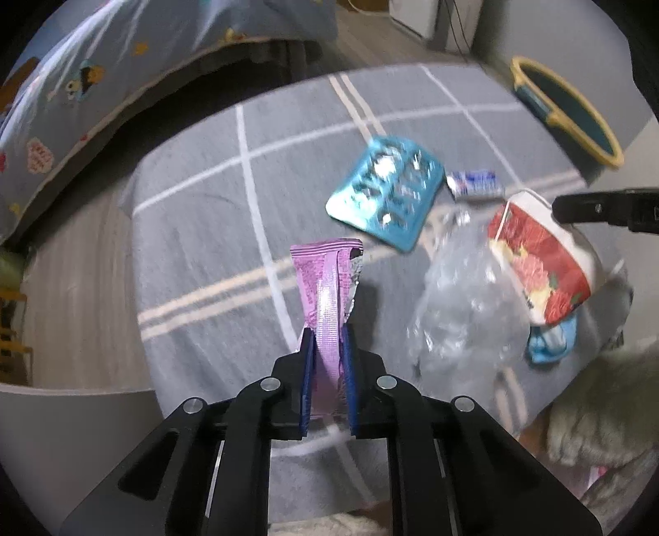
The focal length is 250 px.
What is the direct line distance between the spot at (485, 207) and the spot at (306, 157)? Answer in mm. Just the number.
162
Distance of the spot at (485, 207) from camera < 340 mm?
yes
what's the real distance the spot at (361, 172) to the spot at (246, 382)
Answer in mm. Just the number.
178
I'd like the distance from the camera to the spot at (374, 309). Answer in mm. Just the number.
167
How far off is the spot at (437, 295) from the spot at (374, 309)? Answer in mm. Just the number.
46
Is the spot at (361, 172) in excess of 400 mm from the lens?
no
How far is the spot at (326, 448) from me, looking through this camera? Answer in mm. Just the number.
137
